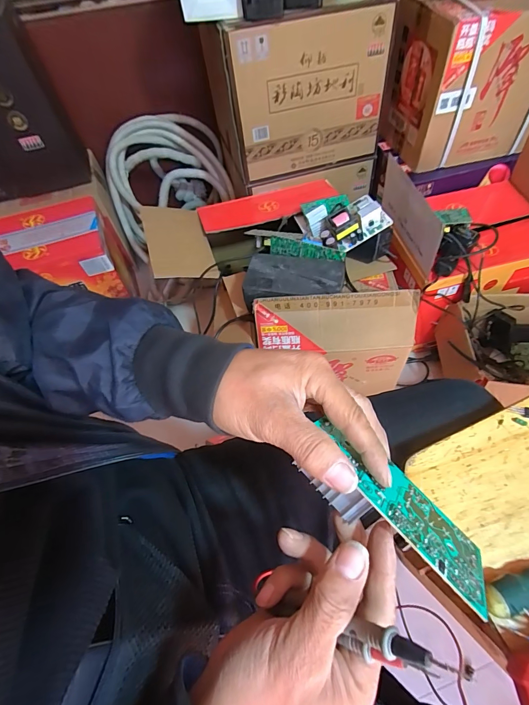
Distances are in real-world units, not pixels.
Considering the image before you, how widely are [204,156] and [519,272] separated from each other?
993mm

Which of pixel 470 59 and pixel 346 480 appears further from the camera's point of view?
pixel 470 59

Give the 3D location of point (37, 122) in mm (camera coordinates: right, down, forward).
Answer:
(-565, -571, 1007)

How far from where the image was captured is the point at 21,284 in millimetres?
300

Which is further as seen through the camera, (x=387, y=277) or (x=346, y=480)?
(x=387, y=277)

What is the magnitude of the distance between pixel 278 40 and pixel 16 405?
2.908ft

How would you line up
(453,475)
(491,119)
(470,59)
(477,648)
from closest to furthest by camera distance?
(453,475) < (477,648) < (470,59) < (491,119)

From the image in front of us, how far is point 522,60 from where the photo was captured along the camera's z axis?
77.5cm

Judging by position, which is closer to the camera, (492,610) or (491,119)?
(492,610)

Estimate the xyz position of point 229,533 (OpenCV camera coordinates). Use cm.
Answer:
(-3.5, 19.1, 35.8)

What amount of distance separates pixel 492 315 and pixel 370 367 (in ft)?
1.247

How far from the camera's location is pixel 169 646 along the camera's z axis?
255 millimetres

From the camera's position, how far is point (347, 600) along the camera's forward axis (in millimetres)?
181

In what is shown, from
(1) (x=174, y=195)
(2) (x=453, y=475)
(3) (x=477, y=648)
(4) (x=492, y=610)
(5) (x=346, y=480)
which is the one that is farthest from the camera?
(1) (x=174, y=195)

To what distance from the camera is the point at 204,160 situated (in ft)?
4.029

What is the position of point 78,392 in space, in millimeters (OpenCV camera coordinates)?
(-142, 34, 287)

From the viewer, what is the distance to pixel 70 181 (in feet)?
3.650

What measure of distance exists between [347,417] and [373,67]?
0.966 meters

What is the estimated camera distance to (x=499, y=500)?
0.908ft

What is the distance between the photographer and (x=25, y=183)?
1.068 meters

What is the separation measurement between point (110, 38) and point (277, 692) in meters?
1.363

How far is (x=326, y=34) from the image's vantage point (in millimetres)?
809

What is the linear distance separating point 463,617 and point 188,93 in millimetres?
1417
